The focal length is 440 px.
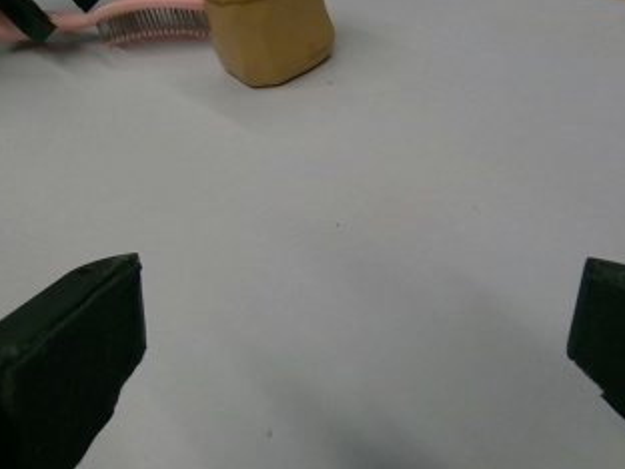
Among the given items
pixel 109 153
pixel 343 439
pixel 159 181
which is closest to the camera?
pixel 343 439

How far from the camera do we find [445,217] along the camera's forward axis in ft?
0.654

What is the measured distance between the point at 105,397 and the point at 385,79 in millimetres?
257

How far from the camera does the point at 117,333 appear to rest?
3.08 inches

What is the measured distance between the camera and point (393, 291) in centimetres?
17.9

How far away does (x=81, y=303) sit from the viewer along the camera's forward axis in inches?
2.73

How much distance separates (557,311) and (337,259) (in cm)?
8.8

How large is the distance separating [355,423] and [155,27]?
35.5cm

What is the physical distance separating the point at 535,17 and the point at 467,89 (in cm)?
10.2

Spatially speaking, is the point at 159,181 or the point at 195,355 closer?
the point at 195,355

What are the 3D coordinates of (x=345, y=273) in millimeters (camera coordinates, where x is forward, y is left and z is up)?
(188, -14, -17)

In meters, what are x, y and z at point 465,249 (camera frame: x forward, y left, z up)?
(0.186, -0.066, -0.006)

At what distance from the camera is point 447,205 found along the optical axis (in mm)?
204

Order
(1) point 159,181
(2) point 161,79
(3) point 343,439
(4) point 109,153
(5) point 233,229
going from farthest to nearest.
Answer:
(2) point 161,79 → (4) point 109,153 → (1) point 159,181 → (5) point 233,229 → (3) point 343,439

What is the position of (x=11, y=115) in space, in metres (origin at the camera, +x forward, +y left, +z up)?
(0.327, 0.228, 0.090)

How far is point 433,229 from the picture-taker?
19.6 centimetres

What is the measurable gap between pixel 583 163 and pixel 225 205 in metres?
0.178

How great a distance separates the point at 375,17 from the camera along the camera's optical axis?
34.0cm

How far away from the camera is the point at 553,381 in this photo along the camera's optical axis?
14.6 cm

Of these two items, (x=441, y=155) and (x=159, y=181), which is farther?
(x=159, y=181)

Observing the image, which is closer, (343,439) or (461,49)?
(343,439)

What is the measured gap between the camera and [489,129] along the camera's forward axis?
0.234 m

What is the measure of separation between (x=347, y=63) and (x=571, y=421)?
0.250 meters
